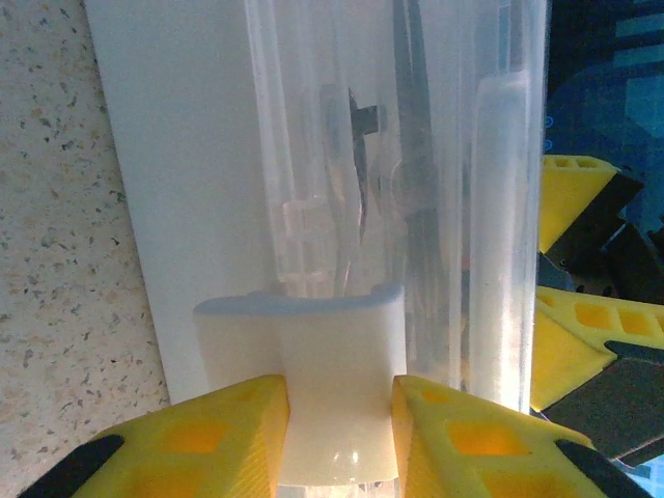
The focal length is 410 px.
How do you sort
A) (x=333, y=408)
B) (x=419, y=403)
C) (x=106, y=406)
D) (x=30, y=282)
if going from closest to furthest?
(x=419, y=403) < (x=333, y=408) < (x=30, y=282) < (x=106, y=406)

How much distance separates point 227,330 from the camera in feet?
0.334

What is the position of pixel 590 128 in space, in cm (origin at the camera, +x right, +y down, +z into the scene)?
(40.5, -18.8, 62.5)

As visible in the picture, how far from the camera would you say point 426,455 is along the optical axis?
0.197ft

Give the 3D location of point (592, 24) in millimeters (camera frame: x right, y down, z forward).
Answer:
(400, -343, 612)

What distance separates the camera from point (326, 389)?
95 mm

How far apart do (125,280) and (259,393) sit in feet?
0.288

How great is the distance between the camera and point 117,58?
0.415 ft

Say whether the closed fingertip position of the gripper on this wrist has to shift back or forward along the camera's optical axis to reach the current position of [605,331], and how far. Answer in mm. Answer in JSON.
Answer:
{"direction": "forward", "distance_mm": 27}

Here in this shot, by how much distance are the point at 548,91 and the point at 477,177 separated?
0.674 meters

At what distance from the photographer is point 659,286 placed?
174 mm

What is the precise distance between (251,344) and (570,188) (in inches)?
7.43

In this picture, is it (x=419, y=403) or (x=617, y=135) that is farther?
(x=617, y=135)

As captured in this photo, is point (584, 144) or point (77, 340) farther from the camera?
point (584, 144)

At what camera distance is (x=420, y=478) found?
0.210 ft

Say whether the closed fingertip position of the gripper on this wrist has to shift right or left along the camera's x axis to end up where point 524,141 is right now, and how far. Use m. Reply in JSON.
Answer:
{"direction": "right", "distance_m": 0.045}

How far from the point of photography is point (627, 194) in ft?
0.667

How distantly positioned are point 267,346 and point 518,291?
6.5cm

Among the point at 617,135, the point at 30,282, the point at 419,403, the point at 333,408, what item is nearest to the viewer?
the point at 419,403

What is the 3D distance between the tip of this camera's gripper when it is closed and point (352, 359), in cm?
0.9

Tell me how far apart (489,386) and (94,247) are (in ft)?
0.419

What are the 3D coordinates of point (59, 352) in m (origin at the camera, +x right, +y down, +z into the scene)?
(-0.084, 0.032, 0.123)

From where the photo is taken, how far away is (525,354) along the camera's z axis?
107 millimetres

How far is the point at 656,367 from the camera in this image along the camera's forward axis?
0.111 m

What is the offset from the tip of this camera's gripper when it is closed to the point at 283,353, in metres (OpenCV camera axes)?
(-0.013, -0.009, 0.003)

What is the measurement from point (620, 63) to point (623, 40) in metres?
0.032

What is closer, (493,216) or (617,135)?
(493,216)
